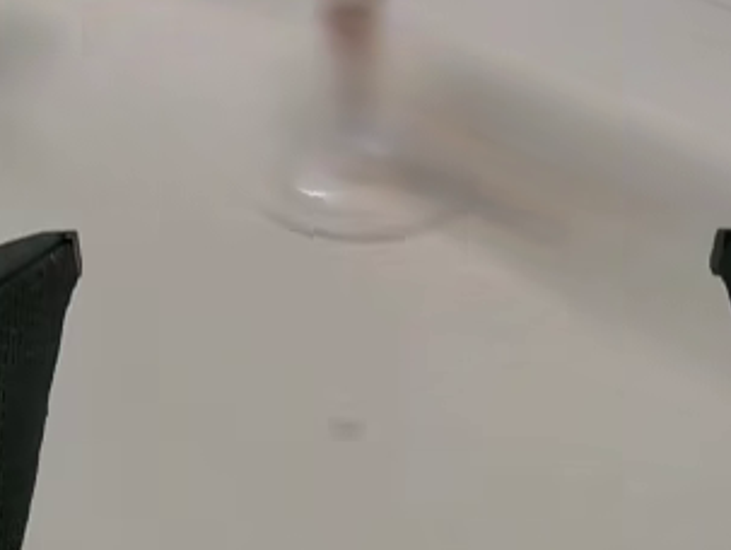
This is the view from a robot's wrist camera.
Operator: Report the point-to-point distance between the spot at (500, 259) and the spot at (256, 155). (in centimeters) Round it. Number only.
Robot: 8
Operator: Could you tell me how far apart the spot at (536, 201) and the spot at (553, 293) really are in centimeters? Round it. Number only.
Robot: 3
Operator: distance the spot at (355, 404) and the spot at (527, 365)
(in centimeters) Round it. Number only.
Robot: 4
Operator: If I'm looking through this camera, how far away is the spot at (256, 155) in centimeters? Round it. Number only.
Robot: 29
